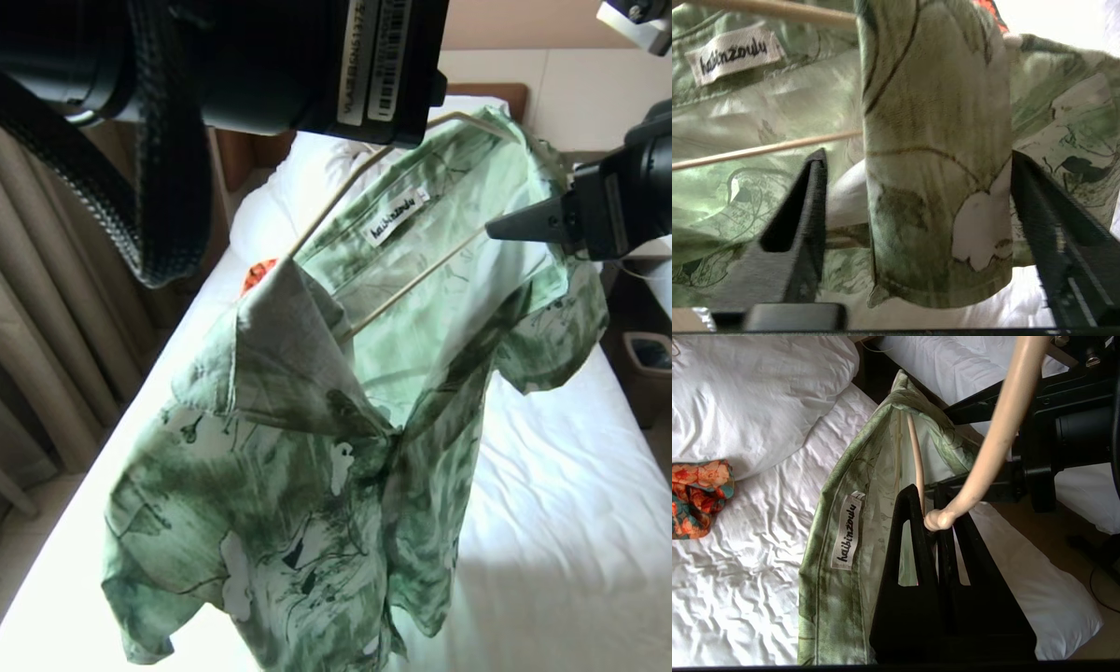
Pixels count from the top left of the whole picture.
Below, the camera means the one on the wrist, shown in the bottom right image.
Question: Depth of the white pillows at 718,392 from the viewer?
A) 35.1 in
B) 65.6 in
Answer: A) 35.1 in

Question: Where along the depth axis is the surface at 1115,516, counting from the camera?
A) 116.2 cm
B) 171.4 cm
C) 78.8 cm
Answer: A) 116.2 cm

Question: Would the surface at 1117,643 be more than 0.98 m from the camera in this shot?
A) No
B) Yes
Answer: B) Yes

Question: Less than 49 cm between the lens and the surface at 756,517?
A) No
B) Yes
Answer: A) No

